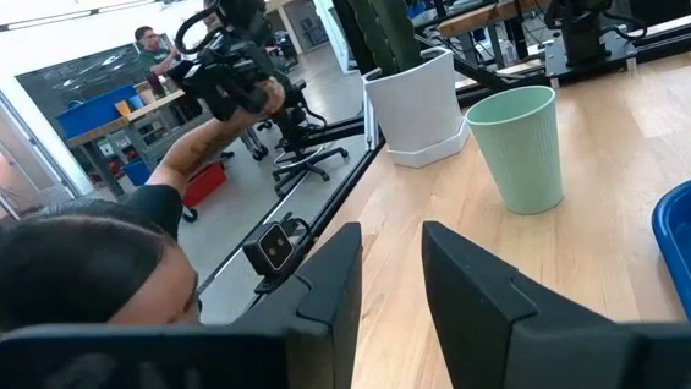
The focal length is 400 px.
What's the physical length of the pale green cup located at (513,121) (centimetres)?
12 centimetres.
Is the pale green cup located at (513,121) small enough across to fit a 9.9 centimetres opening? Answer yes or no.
Yes.
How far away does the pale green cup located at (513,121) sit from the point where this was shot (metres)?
0.33 metres.
